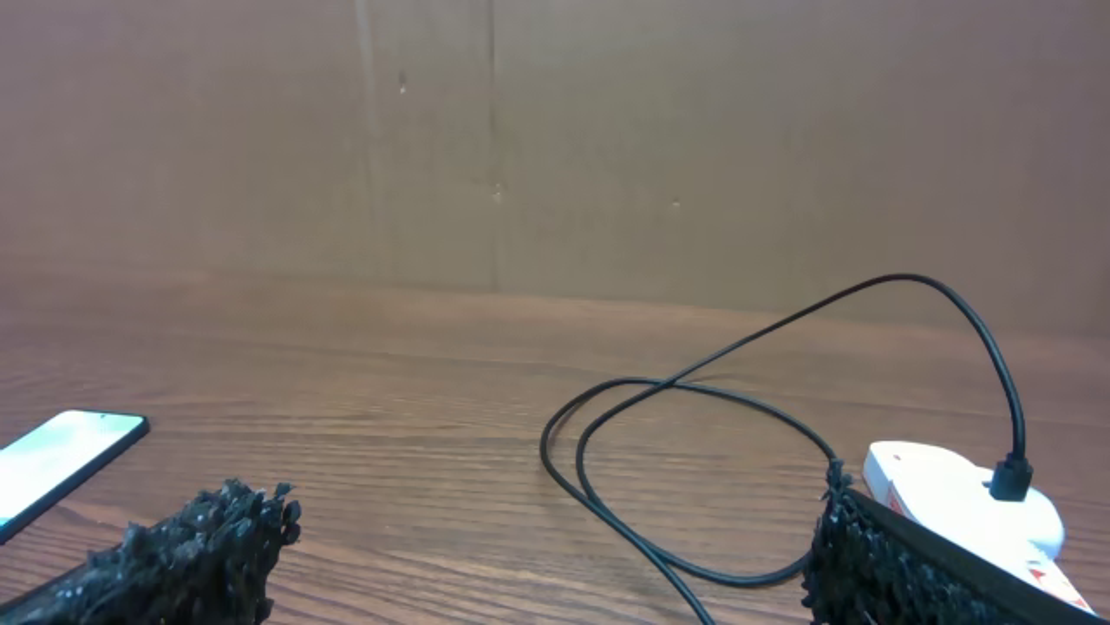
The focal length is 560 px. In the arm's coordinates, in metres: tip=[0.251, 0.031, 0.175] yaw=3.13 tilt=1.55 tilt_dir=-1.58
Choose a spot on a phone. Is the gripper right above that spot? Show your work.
Phone: at (75, 443)
Going straight down, the gripper lands: below the image
Offset right in the image ≈ -0.333 m
Offset up in the image ≈ 0.236 m
Image right, in the arm's axes = (cos(yaw), sin(yaw)) = (cos(3.13), sin(3.13)) = (-1.000, 0.012)
Image up, in the arm's axes = (-sin(yaw), cos(yaw)) = (-0.012, -1.000)
Move = offset right · image right + offset up · image up = -0.333 · (-1.000, 0.012) + 0.236 · (-0.012, -1.000) = (0.330, -0.240) m
New position = tip + move = (0.251, 0.031) + (0.330, -0.240) = (0.581, -0.209) m
Length of the move = √(0.330² + (-0.240)²) = 0.408 m
Lined up (within 0.02 m)? 0.408 ≥ 0.02, so no
